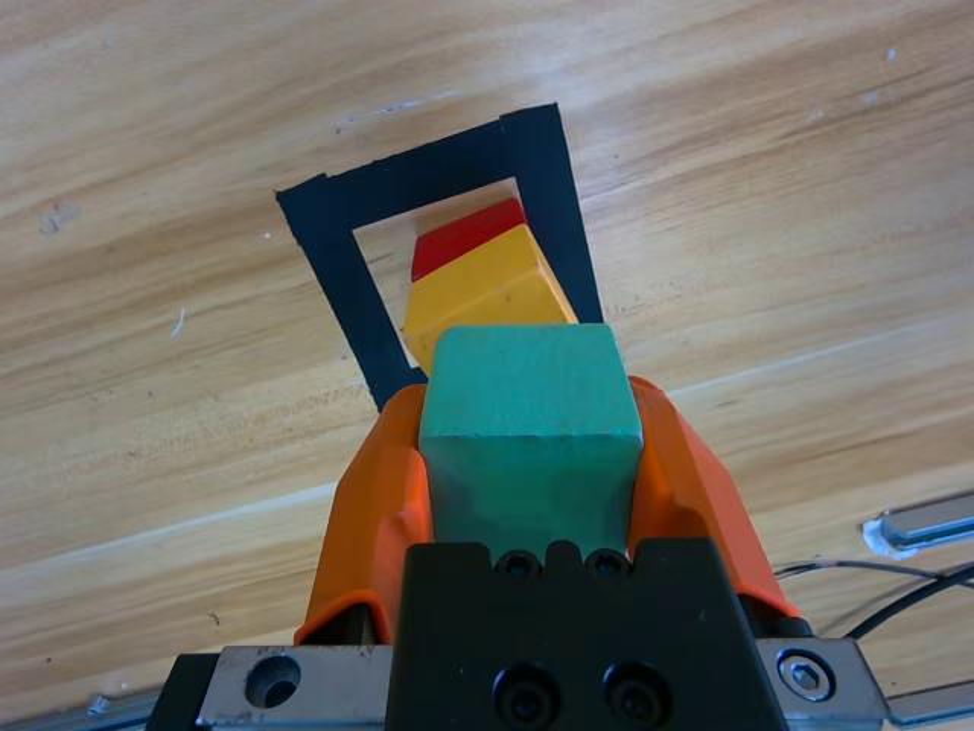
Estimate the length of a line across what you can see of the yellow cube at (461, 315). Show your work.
Actual span: about 4.1 cm
Endpoints: (407, 343), (551, 271)
Apparent span = sqrt((551 - 407)^2 + (343 - 271)^2) = 161 px
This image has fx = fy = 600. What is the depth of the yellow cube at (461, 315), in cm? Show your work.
Distance = focal length * actual span / apparent span = 600 * 4.1 / 161 = 15.3 cm
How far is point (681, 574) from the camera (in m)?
0.076
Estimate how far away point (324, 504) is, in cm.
28.8
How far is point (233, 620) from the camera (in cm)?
32.9
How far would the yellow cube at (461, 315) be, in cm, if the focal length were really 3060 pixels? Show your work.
Distance = focal length * actual span / apparent span = 3060 * 4.1 / 161 = 77.9 cm
